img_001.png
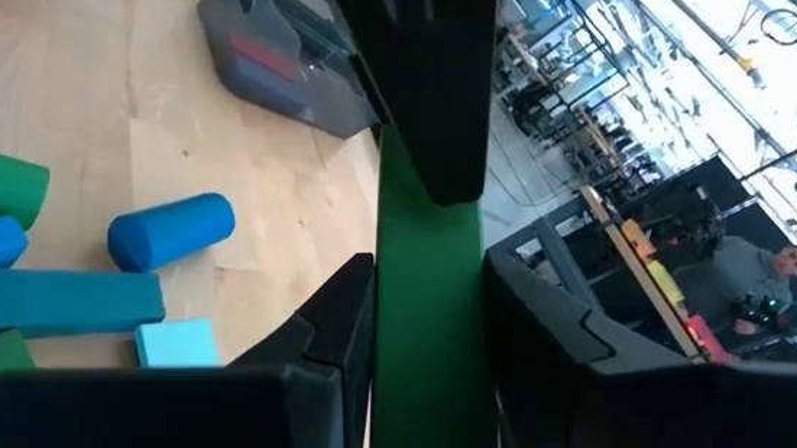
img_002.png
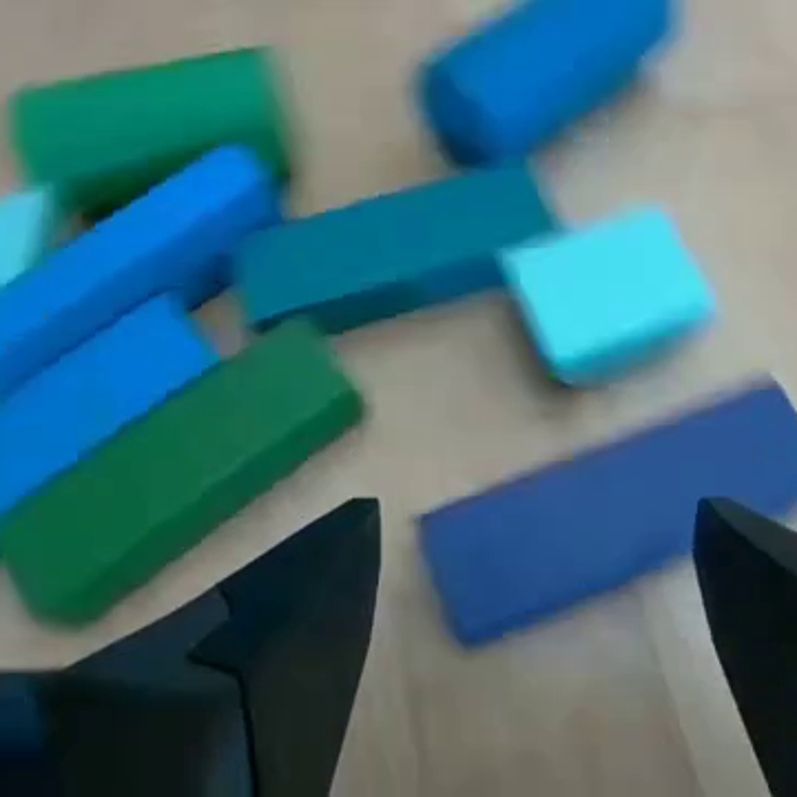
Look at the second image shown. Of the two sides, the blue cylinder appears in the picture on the right.
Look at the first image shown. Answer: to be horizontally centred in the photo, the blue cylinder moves right.
